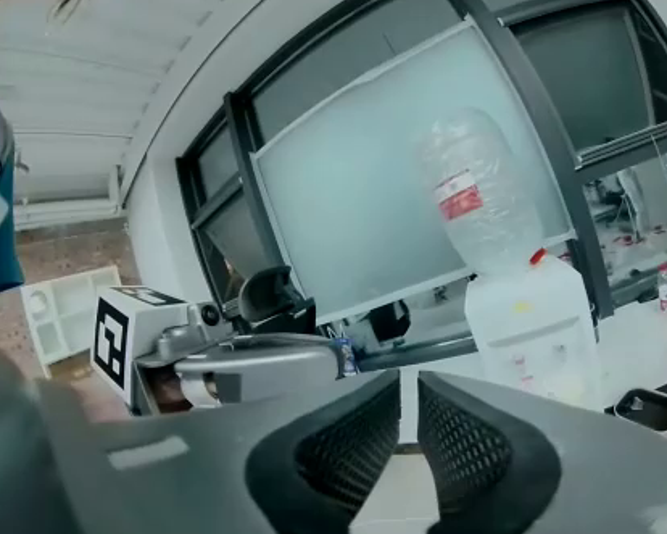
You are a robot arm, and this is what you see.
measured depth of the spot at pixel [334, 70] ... 1283 millimeters
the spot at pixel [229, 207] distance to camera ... 1978 millimeters
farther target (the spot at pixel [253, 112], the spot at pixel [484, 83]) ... the spot at pixel [253, 112]
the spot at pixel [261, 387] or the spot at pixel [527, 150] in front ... the spot at pixel [261, 387]
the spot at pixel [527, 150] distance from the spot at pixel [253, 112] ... 1870 millimeters
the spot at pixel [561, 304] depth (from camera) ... 390 millimeters
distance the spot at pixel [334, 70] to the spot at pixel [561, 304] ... 1676 millimeters
